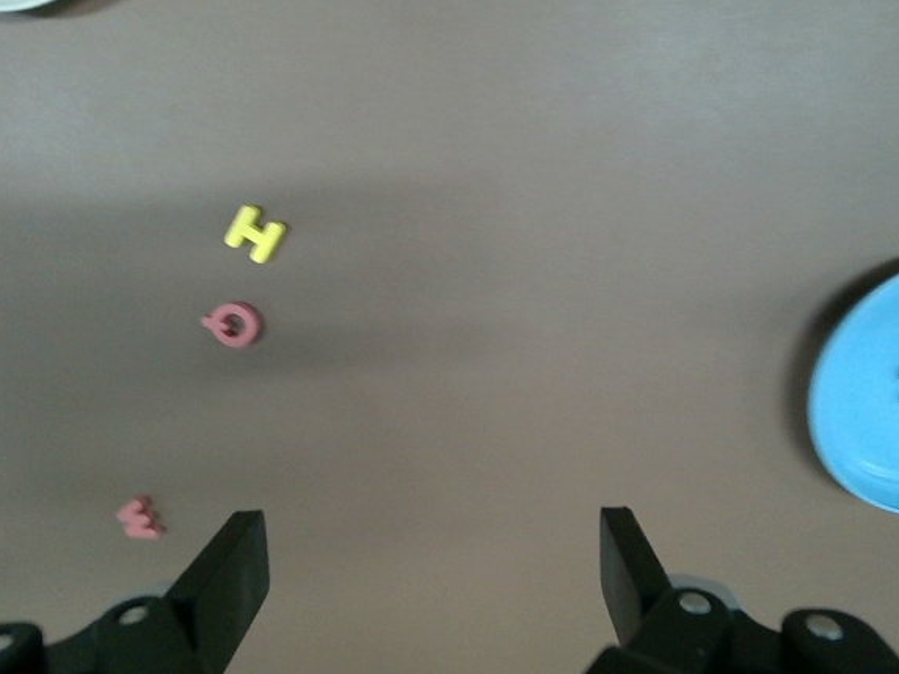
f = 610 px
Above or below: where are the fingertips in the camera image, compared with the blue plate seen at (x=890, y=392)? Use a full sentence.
In the camera image, the fingertips are below the blue plate seen at (x=890, y=392).
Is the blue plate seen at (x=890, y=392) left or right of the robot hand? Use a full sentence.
To center on the blue plate, the arm must translate right.
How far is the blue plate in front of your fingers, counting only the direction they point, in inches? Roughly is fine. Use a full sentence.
Only counting the approach direction, the blue plate is forward of the fingertip plane by 10 inches.
